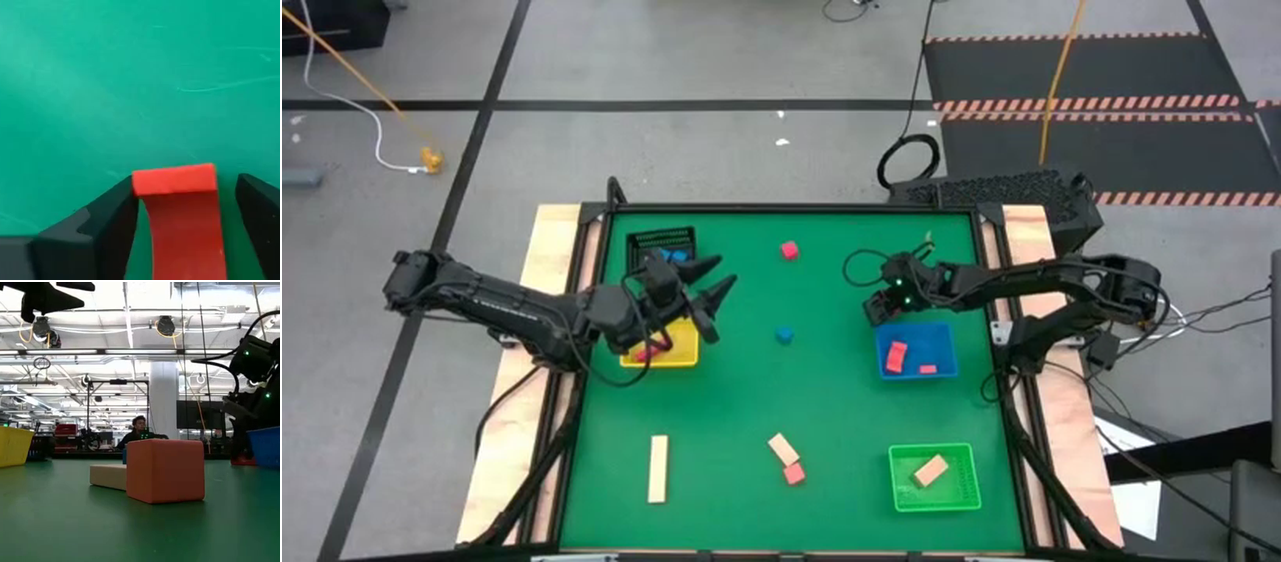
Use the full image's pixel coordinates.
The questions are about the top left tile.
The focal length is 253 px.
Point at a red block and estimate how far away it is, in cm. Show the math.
Location: (176, 210)
Edge pixels: (150, 228), (220, 221)
Apparent size = sqrt((220 - 150)^2 + (228 - 221)^2) = 70 px
True size ≈ 2.7 cm
Distance = focal length * true size / apparent size = 253 * 2.7 / 70 = 9.8 cm
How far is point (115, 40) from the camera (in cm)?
12.3
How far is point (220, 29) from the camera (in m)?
0.113
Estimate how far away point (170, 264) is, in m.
0.098
